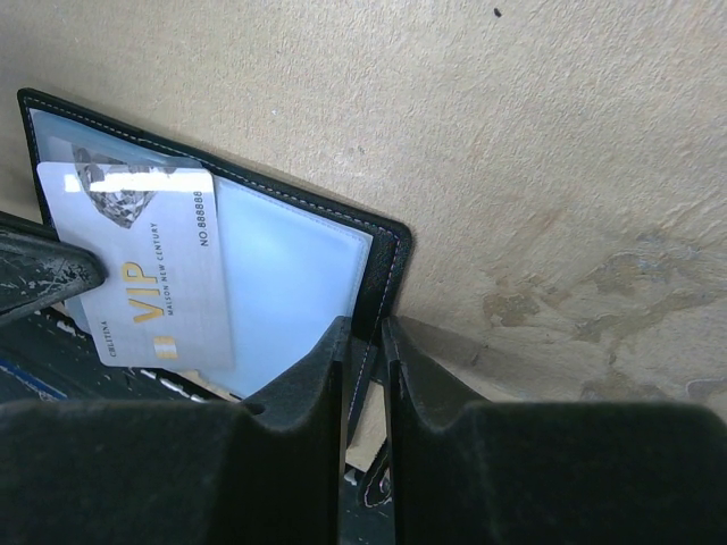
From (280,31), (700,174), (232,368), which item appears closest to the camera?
(700,174)

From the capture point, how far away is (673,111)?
0.315ft

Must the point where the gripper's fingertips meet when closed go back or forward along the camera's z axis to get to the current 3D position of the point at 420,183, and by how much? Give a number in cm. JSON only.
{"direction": "back", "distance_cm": 2.4}

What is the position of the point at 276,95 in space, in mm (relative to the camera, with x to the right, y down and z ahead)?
(-28, -54, 131)

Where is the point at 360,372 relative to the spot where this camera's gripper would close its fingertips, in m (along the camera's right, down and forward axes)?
(-0.003, 0.018, 0.010)

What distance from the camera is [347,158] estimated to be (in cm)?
13.1

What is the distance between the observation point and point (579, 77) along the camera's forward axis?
10.0 centimetres

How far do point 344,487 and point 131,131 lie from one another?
16.8 cm

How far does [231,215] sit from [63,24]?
88mm

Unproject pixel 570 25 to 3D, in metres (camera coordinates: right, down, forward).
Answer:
(0.044, -0.055, 0.097)

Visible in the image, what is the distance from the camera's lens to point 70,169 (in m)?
0.141

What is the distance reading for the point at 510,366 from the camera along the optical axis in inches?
5.52

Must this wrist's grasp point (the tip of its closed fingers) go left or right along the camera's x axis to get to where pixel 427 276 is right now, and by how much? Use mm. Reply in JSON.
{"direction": "right", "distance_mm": 19}

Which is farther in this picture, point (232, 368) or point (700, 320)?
point (232, 368)

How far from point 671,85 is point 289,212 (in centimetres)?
10.4

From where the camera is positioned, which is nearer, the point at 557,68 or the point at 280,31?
the point at 557,68

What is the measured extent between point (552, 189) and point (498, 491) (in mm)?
97

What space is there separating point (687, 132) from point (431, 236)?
0.215ft

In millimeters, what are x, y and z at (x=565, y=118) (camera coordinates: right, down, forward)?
(46, -38, 105)

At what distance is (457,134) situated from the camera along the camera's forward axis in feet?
0.381

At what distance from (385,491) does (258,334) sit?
0.089m

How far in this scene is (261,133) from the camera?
13.9cm

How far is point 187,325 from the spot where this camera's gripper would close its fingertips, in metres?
0.074

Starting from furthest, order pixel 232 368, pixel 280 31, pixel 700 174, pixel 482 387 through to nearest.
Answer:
pixel 232 368, pixel 482 387, pixel 280 31, pixel 700 174

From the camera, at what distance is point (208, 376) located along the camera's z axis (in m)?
0.201

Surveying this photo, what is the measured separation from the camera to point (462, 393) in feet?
0.277
